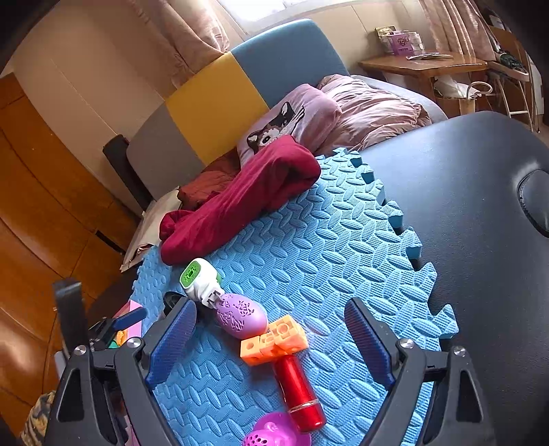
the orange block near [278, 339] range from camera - 14.8cm
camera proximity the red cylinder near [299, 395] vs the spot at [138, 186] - the red cylinder near [299, 395]
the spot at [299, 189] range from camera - 28.9cm
